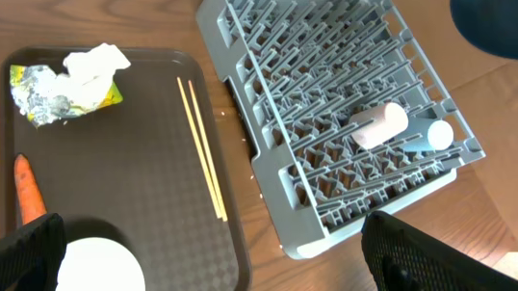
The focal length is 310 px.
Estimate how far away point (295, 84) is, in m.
0.584
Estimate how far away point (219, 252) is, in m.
0.449
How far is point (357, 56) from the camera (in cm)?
73.7
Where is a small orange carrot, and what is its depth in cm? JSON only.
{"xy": [30, 195], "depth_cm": 36.8}
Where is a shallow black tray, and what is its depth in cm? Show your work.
Position in the image: (115, 162)
Opposite edges: (2, 169), (225, 169)
Size in the image = 225 - 2 = 223 px
Actual size ≈ 30.5 cm
Distance from the camera = focal length × actual size / size in the image = 310 × 30.5 / 223 = 42.4 cm
